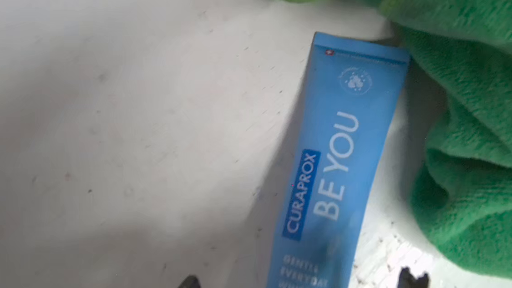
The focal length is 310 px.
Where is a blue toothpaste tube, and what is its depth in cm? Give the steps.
Pixel: (356, 71)
Edge pixels: (282, 212), (360, 228)
Size in the image = √((360 - 282)² + (228 - 212)²) = 80 px
Real size ≈ 3.3 cm
Distance from the camera = focal length · real size / size in the image = 310 · 3.3 / 80 = 12.8 cm
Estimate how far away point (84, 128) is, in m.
0.128
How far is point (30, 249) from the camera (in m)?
0.118
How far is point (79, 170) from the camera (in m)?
0.125
